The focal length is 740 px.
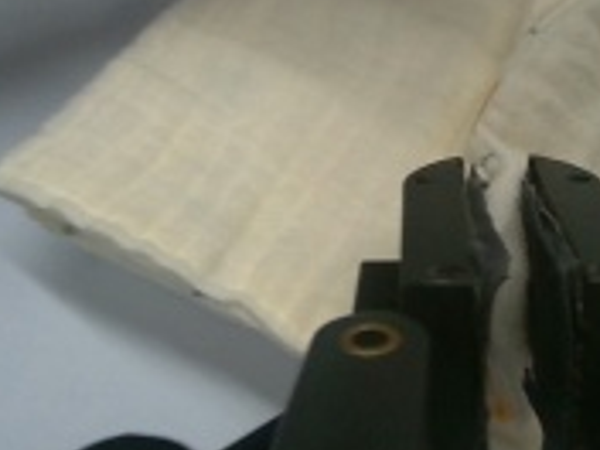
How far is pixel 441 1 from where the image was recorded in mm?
158

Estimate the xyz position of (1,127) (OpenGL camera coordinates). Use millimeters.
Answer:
(-75, 26, -206)

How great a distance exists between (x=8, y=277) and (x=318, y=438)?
137mm

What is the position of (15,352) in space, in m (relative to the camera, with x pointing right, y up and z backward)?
(-0.058, -0.026, -0.169)

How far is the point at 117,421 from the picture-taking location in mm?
154

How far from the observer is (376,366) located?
0.066 m

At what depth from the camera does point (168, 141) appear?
0.477 feet

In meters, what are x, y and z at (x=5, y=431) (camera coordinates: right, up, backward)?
(-0.056, -0.040, -0.160)

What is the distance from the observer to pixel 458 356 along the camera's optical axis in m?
0.075

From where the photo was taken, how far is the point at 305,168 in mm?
139

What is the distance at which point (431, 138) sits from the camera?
13.9cm

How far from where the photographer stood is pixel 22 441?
15.8cm

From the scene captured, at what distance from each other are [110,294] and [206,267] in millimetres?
53

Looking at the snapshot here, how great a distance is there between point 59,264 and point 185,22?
61 mm

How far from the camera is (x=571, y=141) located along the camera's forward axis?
4.36 inches
